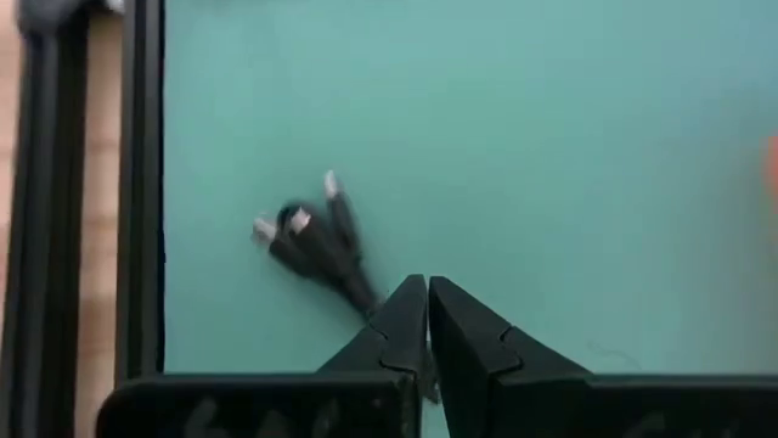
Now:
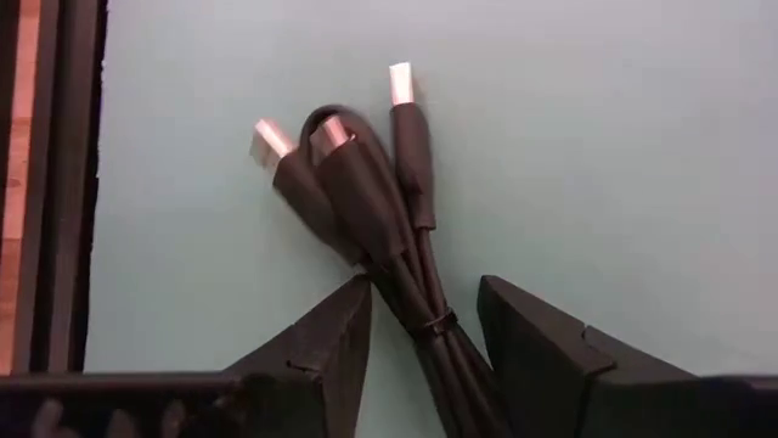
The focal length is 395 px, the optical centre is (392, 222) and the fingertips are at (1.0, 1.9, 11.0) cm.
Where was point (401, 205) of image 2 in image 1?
[342, 247]
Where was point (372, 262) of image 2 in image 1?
[334, 286]
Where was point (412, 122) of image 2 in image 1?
[340, 205]
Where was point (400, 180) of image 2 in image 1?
[338, 233]
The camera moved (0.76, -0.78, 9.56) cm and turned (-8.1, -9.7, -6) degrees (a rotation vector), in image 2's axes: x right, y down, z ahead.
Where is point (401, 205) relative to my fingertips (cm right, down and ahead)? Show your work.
Same point in image 1: (342, 247)
Lens distortion: small, but the parallax is too slight for a reliable depth
Depth by eye: about 9.5 cm
Right of the camera = (x - centre x) * depth / focal length = (401 - 392) * 9.5 / 395 = 0.2 cm
Down from the camera = (y - centre y) * depth / focal length = (205 - 222) * 9.5 / 395 = -0.4 cm
From the fingertips = (right, down, depth) - fingertips = (0.2, -0.4, 9.5) - (1.0, 1.9, 11.0) = (-0.8, -2.3, -1.5) cm
Would closing now pinch that exact spot? no
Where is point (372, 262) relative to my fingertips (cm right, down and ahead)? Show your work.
Same point in image 1: (334, 286)
Lens distortion: small
With the camera's turn undone = (334, 286) rotated by (8.1, 9.7, 6) degrees = (398, 226)
Disparity in y = 226 - 262 = -36 px
Pixels from centre = 226 - 222 = 4 px
Depth = (focal length * move down - pixels from centre * move ahead) / disparity = (395 * (-0.78) - 4 * 9.56) / (-36) = (-308.1 - 38.24) / (-36) = -346.34 / (-36) = 9.6 cm
Right of the camera = (x - centre x) * depth / focal length = (372 - 392) * 9.6 / 395 = -0.5 cm
Down from the camera = (y - centre y) * depth / focal length = (262 - 222) * 9.6 / 395 = 1.0 cm
From the fingertips = (right, down, depth) - fingertips = (-0.5, 1.0, 9.6) - (1.0, 1.9, 11.0) = (-1.5, -0.9, -1.4) cm
Would closing now pinch that exact spot? maybe
